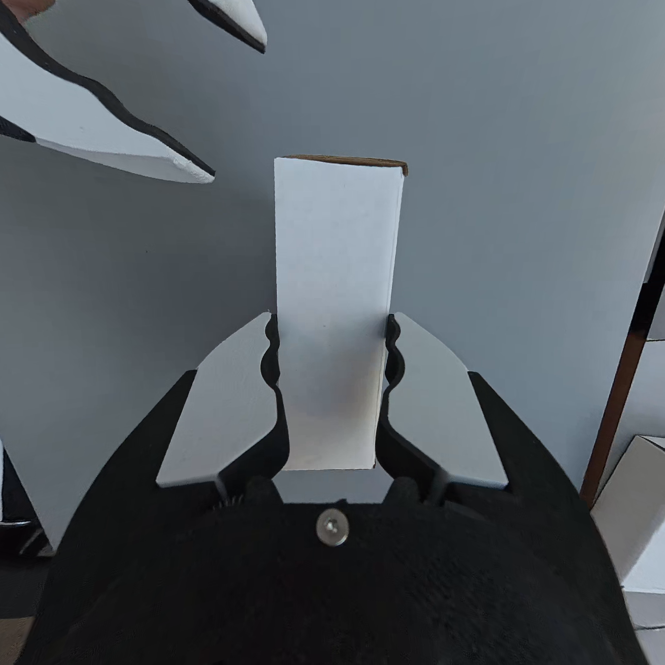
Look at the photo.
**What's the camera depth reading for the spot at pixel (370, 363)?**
0.14 metres

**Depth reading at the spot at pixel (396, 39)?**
0.18 metres

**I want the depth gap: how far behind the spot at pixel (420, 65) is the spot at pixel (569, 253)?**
0.04 metres

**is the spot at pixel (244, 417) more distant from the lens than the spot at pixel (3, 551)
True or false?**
false

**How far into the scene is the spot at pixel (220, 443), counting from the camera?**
0.07 metres

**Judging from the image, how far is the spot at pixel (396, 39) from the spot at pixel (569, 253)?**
0.21 metres

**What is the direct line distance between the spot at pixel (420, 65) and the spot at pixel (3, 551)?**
0.69 metres

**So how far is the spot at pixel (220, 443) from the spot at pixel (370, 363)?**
0.08 metres

